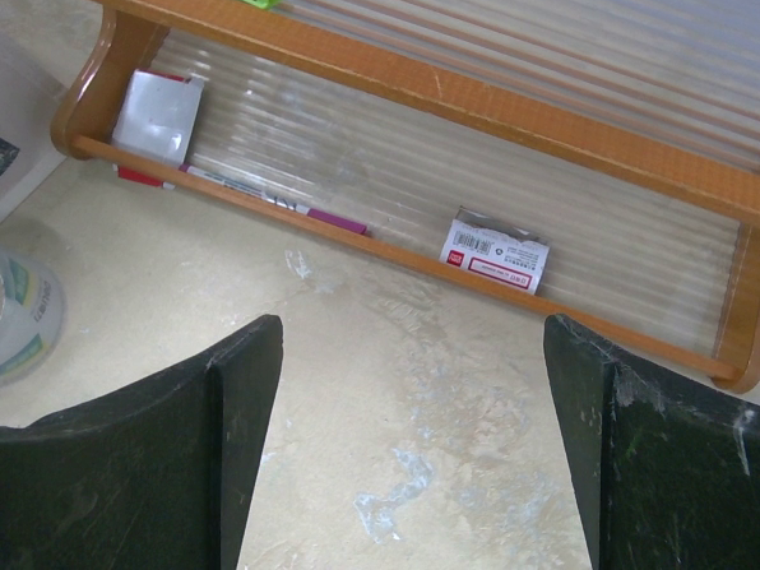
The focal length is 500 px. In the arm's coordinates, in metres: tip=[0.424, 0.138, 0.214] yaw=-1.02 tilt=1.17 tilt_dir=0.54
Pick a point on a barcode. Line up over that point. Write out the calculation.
Barcode: pixel (463, 239)
Spot straight below the gripper: (405, 372)
Error right in the image ≈ 0.039 m
Error up in the image ≈ 0.088 m
Image right, in the arm's axes = (cos(yaw), sin(yaw)) = (cos(-1.02), sin(-1.02)) = (0.523, -0.852)
Image up, in the arm's axes = (-sin(yaw), cos(yaw)) = (0.852, 0.523)
Move = error right × image right + error up × image up = 0.039 × (0.523, -0.852) + 0.088 × (0.852, 0.523) = (0.095, 0.013) m
New position = tip + move = (0.424, 0.138) + (0.095, 0.013) = (0.519, 0.151) m
Length of the move = √(0.095² + 0.013²) = 0.096 m
Lined up before moving (within 0.02 m)? 0.096 ≥ 0.02, so no
